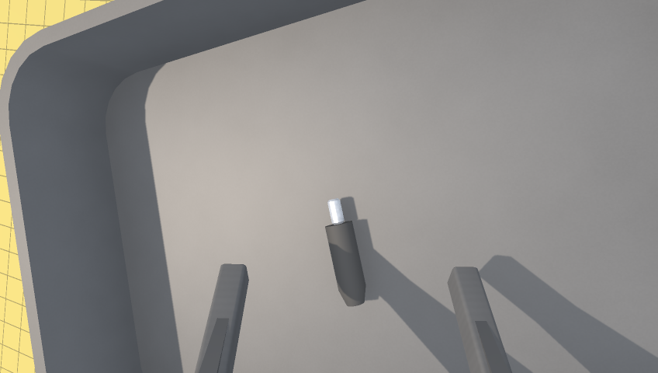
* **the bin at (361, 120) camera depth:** 176 millimetres.
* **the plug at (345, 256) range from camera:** 169 millimetres.
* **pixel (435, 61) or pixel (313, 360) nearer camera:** Pixel (435, 61).
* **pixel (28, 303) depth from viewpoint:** 180 millimetres.
